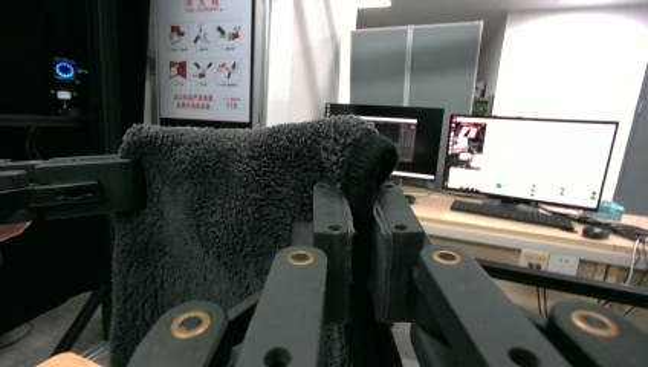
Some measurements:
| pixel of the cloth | (x=230, y=199) |
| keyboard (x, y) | (x=508, y=211) |
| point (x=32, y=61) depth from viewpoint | 1.24 metres |
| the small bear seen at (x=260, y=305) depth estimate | not in view |
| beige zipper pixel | no beige zipper visible |
